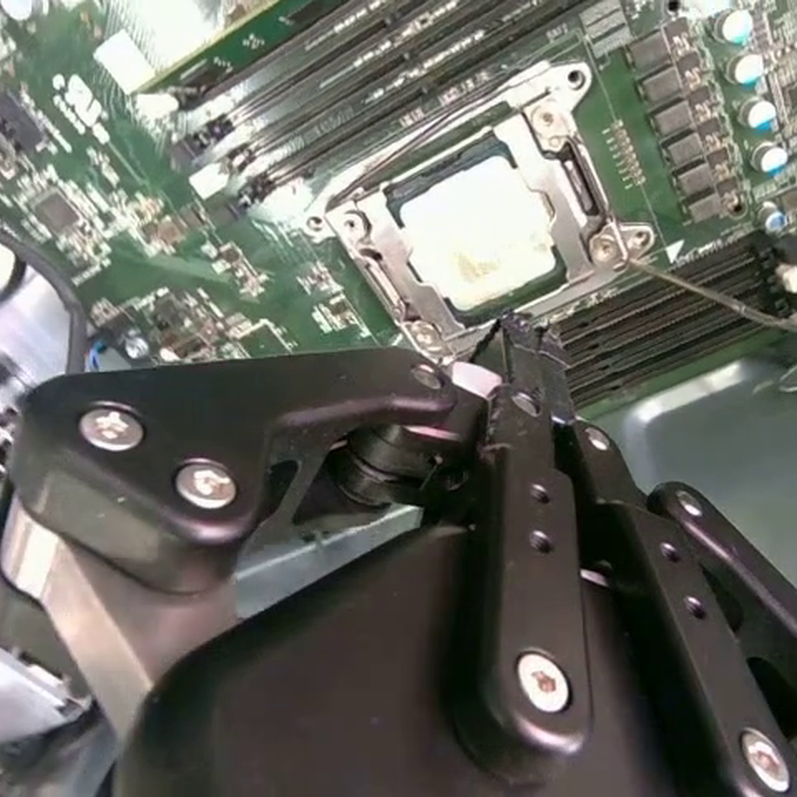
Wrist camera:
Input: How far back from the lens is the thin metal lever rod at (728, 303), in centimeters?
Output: 23.3 cm.
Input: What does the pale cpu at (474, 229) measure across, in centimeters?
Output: 4.7 cm.
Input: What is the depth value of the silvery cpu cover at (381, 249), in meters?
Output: 0.217 m.
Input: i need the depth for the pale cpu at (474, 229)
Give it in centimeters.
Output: 21.2 cm.
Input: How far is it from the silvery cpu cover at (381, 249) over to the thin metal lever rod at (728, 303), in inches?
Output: 4.8 in.
